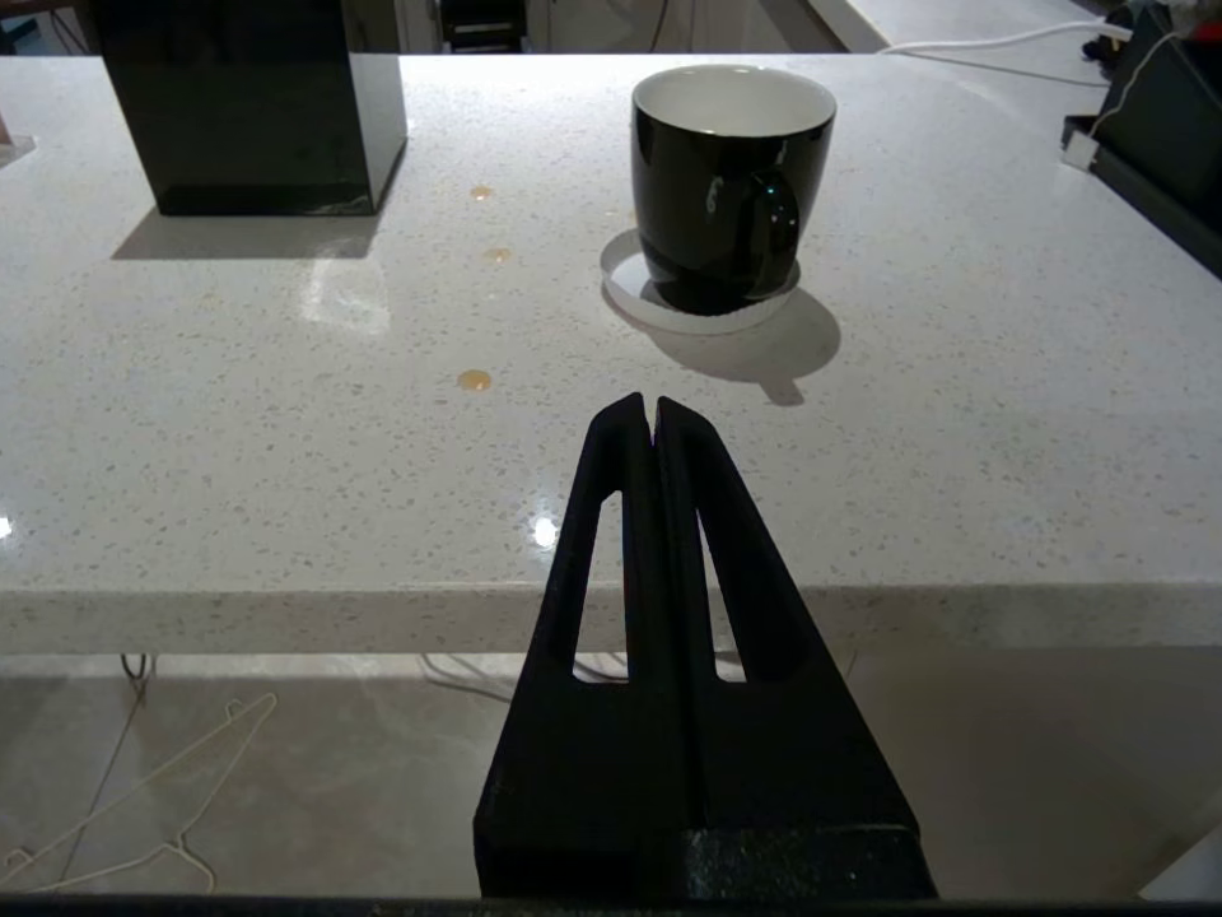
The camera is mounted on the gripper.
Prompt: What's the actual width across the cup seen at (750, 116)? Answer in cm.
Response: 8 cm

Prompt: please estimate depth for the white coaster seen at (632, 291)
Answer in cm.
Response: 43 cm

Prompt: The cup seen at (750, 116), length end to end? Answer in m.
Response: 0.12 m

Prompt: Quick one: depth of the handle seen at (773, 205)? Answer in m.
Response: 0.35 m

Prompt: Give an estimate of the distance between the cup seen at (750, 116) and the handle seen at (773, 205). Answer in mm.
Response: 65 mm

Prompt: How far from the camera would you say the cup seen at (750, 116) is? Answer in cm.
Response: 38 cm

